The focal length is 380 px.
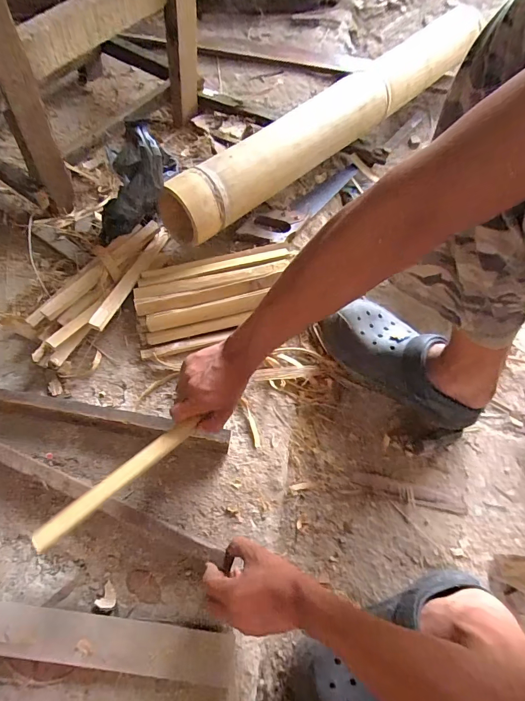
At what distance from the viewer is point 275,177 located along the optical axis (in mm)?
727

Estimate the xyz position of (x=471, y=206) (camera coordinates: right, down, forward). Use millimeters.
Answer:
(156, -109, 323)

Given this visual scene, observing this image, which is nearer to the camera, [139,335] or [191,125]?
[139,335]

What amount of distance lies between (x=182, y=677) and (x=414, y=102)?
1.259 m

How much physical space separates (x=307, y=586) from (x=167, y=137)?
927 mm

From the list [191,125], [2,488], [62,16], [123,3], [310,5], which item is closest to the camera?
[2,488]

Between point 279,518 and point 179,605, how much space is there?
0.582 feet

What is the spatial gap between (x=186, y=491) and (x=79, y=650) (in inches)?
8.84

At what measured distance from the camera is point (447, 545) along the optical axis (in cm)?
58.3

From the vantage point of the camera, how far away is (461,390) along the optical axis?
577 millimetres

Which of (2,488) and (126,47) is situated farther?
(126,47)

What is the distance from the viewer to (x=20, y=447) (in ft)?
1.718

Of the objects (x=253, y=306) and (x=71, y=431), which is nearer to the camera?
(x=71, y=431)

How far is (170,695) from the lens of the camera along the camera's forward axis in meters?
0.414

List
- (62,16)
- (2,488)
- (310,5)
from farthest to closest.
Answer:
(310,5) → (62,16) → (2,488)

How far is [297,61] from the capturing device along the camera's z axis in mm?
1086

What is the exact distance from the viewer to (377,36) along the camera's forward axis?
51.96 inches

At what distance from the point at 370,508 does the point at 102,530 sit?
0.395m

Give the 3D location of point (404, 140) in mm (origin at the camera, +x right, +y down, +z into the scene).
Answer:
(337, -515, 1025)

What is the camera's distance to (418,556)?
57.0 cm

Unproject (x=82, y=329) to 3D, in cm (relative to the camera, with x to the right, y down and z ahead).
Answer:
(-29.9, -3.3, 58.6)

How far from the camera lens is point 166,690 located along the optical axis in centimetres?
41.6

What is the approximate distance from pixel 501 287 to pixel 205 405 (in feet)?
1.157
